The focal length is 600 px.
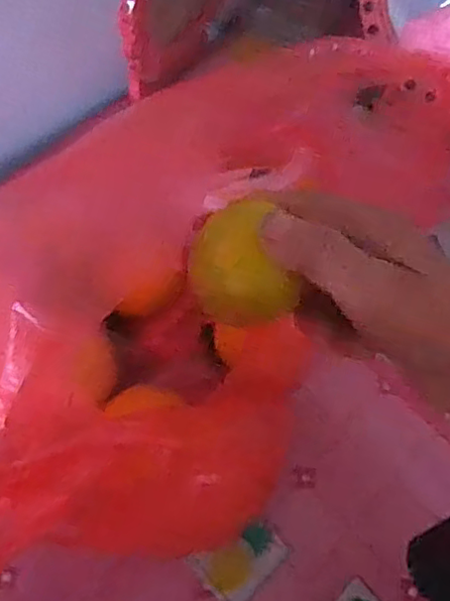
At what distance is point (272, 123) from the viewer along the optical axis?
48.6 centimetres

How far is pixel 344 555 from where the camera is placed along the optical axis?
13.76 inches

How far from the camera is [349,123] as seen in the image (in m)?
0.480

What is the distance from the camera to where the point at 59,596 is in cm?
33.2

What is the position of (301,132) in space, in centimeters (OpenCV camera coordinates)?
(6.4, -13.9, 48.9)

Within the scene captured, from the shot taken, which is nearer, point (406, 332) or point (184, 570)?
point (406, 332)

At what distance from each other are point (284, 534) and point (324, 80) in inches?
12.75

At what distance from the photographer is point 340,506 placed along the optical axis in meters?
0.357

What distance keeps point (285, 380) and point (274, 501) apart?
0.067 meters

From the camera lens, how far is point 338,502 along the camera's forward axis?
14.06 inches

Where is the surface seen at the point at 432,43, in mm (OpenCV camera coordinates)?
(202, -250, 569)

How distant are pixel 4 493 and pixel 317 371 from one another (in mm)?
242

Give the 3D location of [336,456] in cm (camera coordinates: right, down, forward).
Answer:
(6.3, 8.7, 36.4)

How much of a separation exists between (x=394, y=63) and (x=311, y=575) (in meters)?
0.353

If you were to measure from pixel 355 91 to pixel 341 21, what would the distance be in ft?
0.305

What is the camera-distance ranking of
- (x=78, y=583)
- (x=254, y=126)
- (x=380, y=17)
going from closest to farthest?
1. (x=78, y=583)
2. (x=380, y=17)
3. (x=254, y=126)

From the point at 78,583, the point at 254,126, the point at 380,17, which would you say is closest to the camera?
the point at 78,583

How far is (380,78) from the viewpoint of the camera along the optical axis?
0.459m

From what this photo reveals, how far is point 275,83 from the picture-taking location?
470 mm

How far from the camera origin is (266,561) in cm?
34.7

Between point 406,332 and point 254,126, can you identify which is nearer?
point 406,332

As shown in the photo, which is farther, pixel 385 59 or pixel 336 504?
pixel 385 59

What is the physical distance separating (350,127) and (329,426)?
0.803ft
